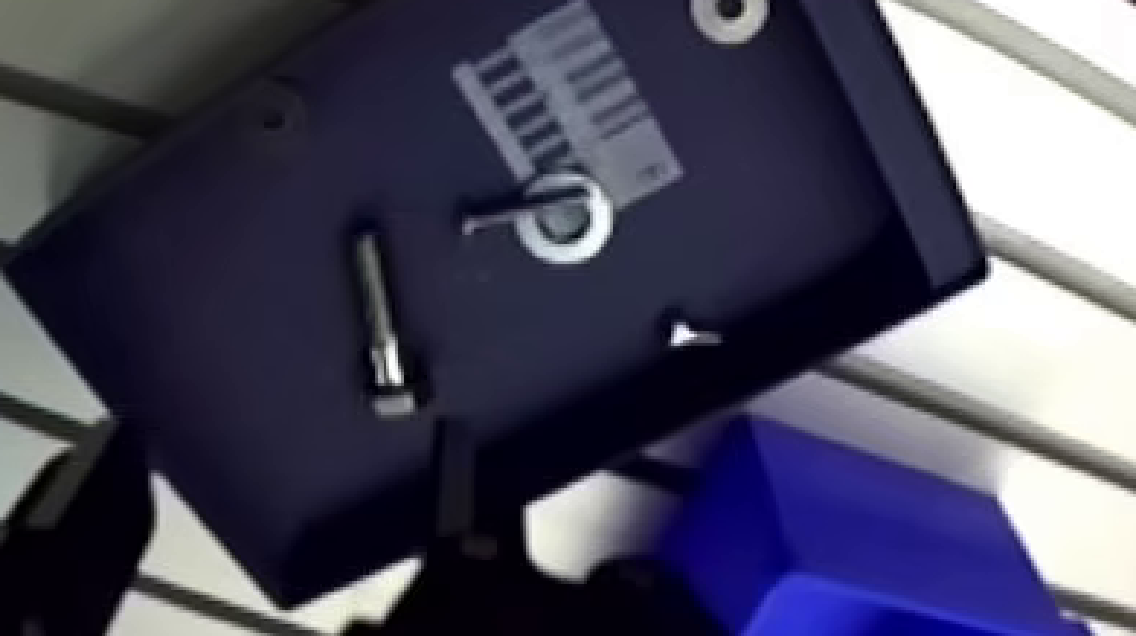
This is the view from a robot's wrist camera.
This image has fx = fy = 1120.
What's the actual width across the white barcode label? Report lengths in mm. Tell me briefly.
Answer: Around 36mm, I'd say.
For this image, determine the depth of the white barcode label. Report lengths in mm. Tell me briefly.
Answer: Around 258mm.
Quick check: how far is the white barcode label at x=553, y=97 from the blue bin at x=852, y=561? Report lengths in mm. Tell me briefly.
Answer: Estimated: 130mm.
